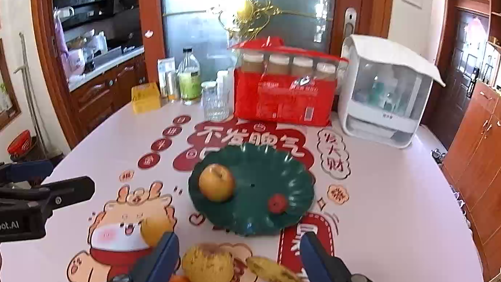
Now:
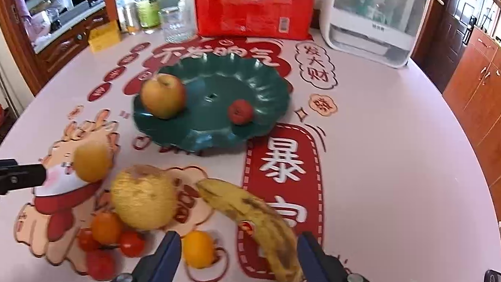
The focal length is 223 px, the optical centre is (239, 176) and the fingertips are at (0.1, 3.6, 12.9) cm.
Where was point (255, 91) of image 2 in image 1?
[287, 184]
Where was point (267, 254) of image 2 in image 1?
out of view
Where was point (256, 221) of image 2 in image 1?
out of view
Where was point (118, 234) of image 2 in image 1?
out of view
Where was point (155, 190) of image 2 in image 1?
[221, 264]
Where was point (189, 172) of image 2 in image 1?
[238, 248]
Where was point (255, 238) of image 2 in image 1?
out of view
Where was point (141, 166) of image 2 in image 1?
[207, 244]
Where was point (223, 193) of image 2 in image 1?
[267, 268]
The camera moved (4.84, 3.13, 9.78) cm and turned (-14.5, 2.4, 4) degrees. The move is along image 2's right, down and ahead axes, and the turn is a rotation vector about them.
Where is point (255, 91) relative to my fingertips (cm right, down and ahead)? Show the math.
Match in image 1: (287, 184)
Lens distortion: too large to triangulate
Estimated depth: about 33.3 cm
Right of the camera: about 2.6 cm
Down from the camera: about -13.3 cm
From the fingertips = (right, down, depth) - fingertips = (2.6, -13.3, 33.3) - (0.1, 3.6, 12.9) = (2.5, -16.9, 20.4) cm
Between the fingers? no
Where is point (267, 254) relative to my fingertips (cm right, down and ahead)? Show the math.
Match in image 1: out of view, so can't triangulate
Estimated depth: about 19.0 cm
Right of the camera: about 2.5 cm
Down from the camera: about 7.0 cm
From the fingertips = (right, down, depth) - fingertips = (2.5, 7.0, 19.0) - (0.1, 3.6, 12.9) = (2.4, 3.4, 6.1) cm
Between the fingers? no
